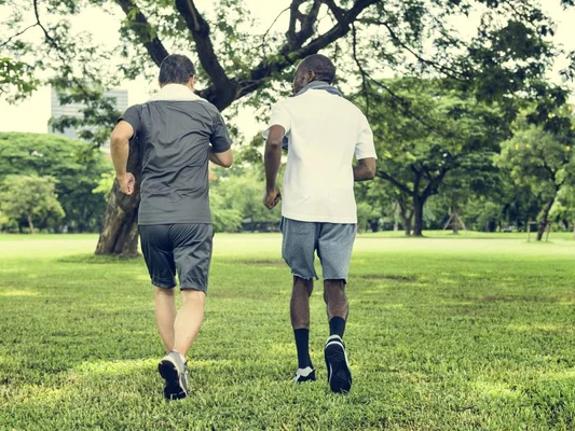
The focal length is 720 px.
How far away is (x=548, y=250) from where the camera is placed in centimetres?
2962

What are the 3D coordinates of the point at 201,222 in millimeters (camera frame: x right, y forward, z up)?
(-538, 4512, -44)

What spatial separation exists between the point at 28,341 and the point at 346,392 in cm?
349

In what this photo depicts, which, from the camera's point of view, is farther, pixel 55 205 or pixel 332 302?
pixel 55 205

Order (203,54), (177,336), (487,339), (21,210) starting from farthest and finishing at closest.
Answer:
(21,210), (203,54), (487,339), (177,336)

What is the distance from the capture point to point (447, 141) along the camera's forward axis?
20463mm

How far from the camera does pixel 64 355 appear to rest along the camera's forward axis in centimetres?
582

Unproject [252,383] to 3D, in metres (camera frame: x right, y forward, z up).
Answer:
(-0.22, 4.65, -1.08)

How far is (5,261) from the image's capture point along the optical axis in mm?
21256

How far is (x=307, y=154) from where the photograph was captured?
4.71m

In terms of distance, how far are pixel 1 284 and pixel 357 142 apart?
9.98 metres

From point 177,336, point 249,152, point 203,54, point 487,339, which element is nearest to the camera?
point 177,336

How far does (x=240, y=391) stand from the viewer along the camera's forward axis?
440 cm

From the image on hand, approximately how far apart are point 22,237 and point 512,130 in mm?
46259

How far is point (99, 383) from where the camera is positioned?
15.4 feet

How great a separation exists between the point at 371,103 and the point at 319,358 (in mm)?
15798

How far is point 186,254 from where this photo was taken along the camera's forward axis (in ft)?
14.7

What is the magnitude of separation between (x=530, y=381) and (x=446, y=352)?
1185mm

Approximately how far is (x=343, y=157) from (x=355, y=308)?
4764 millimetres

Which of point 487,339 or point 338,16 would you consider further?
point 338,16

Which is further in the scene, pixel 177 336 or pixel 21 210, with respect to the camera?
pixel 21 210

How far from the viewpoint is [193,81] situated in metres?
4.80

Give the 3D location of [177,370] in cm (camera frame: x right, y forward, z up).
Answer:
(-63, 418, -89)
